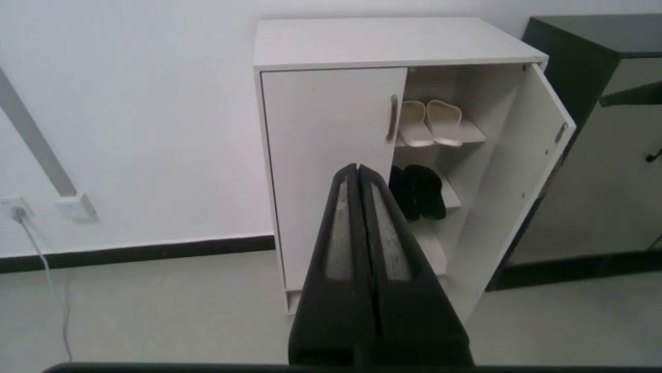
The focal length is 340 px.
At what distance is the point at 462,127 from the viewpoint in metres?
0.779

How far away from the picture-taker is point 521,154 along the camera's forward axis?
630mm

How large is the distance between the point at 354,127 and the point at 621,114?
54.6cm

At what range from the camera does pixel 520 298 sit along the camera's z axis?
1074 millimetres

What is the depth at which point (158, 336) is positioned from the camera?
0.951 metres

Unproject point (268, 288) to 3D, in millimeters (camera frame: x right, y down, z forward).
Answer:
(-192, 307, 1064)

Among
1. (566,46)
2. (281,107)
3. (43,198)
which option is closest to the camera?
(281,107)

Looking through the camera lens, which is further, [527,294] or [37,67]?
[527,294]

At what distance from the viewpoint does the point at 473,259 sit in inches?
32.90

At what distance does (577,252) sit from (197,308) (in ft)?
3.770

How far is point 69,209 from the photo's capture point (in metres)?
0.929

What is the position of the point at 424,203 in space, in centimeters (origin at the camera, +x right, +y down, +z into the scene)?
(24.1, 3.3, 85.9)

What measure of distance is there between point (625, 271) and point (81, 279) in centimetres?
181.6

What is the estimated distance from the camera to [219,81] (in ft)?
2.537

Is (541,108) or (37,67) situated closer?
(541,108)

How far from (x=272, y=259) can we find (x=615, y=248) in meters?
1.081

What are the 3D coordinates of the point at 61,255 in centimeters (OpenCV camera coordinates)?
(-84.4, 20.4, 106.2)

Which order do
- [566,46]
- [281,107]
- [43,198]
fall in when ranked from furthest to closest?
[43,198] → [566,46] → [281,107]

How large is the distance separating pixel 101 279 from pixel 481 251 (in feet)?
3.679

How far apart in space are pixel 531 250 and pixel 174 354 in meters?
1.020

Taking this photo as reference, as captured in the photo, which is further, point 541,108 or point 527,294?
point 527,294

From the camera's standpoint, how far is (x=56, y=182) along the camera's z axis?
0.873 meters

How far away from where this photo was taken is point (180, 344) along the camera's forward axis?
936 millimetres
